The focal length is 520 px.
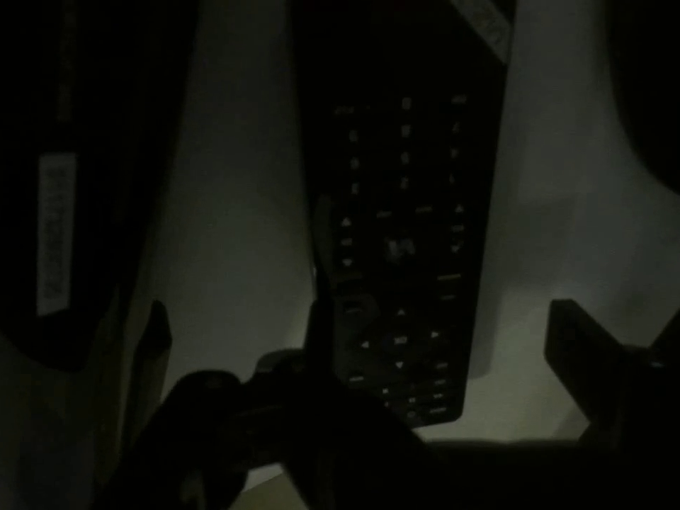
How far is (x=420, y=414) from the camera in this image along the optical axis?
0.655 feet

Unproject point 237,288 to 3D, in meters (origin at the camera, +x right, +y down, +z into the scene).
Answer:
(-0.034, 0.011, 0.171)

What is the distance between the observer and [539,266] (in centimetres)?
19.1

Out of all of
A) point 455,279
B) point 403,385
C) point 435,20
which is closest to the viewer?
point 435,20

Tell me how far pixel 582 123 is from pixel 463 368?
9.3 centimetres

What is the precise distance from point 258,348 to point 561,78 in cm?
13.3

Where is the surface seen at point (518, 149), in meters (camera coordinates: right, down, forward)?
(0.056, -0.033, 0.162)

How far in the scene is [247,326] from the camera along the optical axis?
0.599 ft

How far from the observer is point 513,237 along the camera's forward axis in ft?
0.60

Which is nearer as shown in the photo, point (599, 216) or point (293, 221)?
point (293, 221)

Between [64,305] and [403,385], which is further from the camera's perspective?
[403,385]

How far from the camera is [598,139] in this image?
16.4 centimetres

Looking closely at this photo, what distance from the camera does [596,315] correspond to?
0.21 m

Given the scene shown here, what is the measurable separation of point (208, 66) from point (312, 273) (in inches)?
2.68

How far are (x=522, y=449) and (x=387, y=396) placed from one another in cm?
9.9

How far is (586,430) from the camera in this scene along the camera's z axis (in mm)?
255

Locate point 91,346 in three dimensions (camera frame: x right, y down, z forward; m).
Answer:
(-0.045, 0.017, 0.096)

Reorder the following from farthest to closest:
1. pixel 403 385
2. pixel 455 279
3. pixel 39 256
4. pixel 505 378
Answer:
pixel 505 378, pixel 403 385, pixel 455 279, pixel 39 256

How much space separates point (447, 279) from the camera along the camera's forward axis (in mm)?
165

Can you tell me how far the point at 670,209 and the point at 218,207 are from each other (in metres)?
0.16

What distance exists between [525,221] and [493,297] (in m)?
0.03

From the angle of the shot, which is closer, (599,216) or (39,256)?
(39,256)

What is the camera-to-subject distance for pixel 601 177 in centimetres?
17.2
